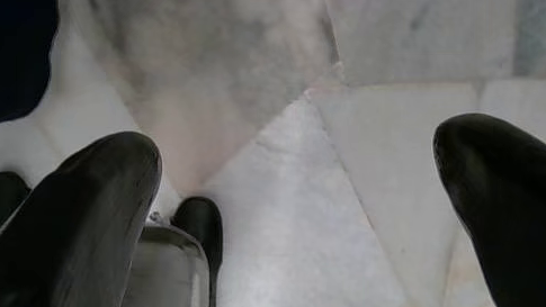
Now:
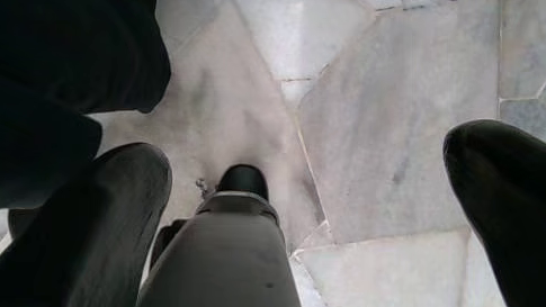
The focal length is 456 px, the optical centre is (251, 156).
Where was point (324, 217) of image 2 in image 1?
[339, 58]
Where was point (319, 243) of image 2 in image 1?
[331, 84]
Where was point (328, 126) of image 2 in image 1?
out of view
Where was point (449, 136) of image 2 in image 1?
on the gripper
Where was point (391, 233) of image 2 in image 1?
[404, 80]
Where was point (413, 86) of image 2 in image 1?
out of view
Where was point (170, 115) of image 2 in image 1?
out of view
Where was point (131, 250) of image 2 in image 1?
on the gripper
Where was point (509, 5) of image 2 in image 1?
out of view
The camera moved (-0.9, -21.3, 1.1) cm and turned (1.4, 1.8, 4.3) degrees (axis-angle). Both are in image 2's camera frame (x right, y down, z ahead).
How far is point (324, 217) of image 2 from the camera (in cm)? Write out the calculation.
In image 1: (339, 58)
Lens distortion: small
With the camera's turn undone = (339, 58) rotated by (-1.4, -1.8, -4.3) degrees = (317, 64)
Parallax in y = 64 − 217 = -153 px
Pixels from centre = 64 − 156 = -92 px
Depth = (focal length × move down − pixels from centre × move ahead) / parallax = (456 × (-21.3) − (-92) × 1.1) / (-153) = (-9712.8 − (-101.2)) / (-153) = -9611.6 / (-153) = 62.8 cm
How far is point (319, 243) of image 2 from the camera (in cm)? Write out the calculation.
In image 1: (331, 84)
Lens distortion: small
With the camera's turn undone = (331, 84) rotated by (-1.4, -1.8, -4.3) degrees = (311, 90)
Parallax in y = 90 − 243 = -153 px
Pixels from centre = 90 − 156 = -66 px
Depth = (focal length × move down − pixels from centre × move ahead) / parallax = (456 × (-21.3) − (-66) × 1.1) / (-153) = (-9712.8 − (-72.6)) / (-153) = -9640.2 / (-153) = 63.0 cm
